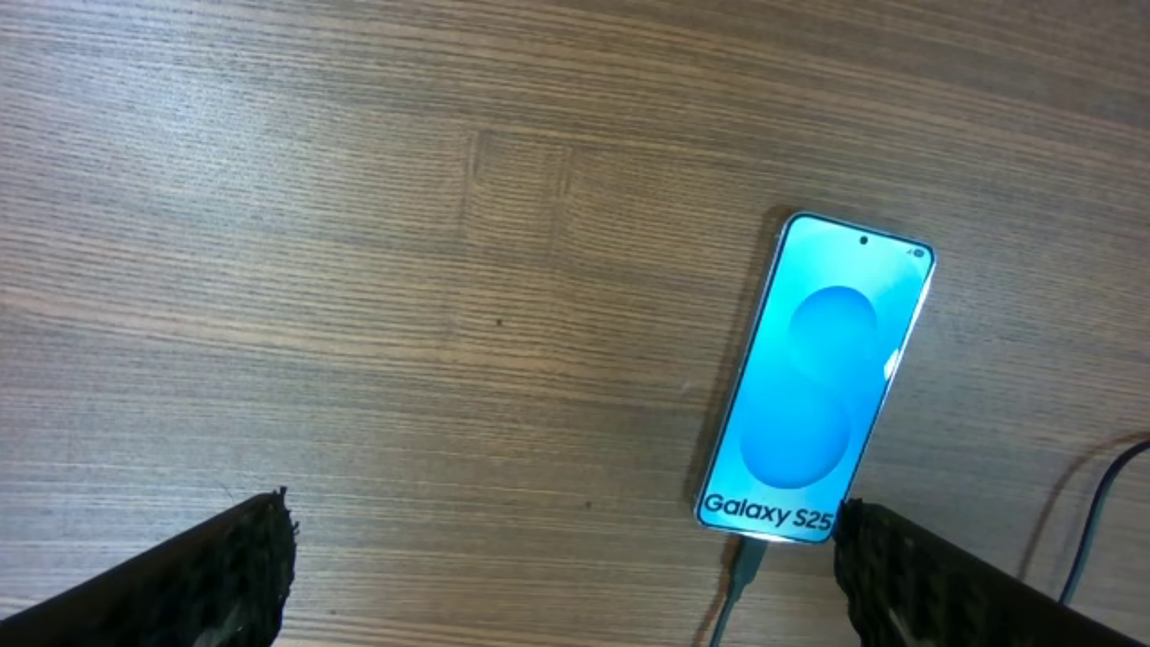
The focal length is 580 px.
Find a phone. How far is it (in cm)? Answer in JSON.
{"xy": [849, 279], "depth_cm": 24.4}
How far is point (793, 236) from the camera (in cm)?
23.8
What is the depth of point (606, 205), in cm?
23.5
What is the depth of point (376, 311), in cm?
23.4
